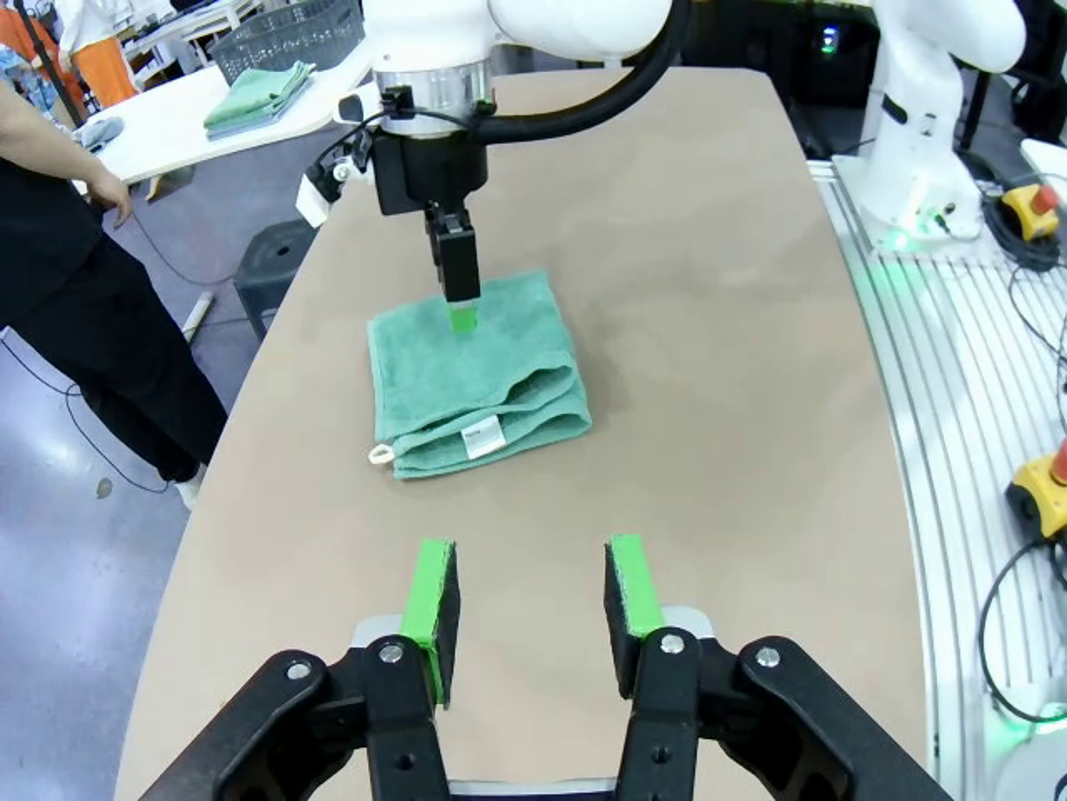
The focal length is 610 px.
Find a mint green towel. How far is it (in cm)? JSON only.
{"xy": [475, 367], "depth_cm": 50.0}
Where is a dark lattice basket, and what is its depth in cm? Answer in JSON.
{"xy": [307, 25], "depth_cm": 98.1}
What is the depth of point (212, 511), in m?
0.484
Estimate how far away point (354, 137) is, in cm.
42.0
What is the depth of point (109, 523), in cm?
159.0
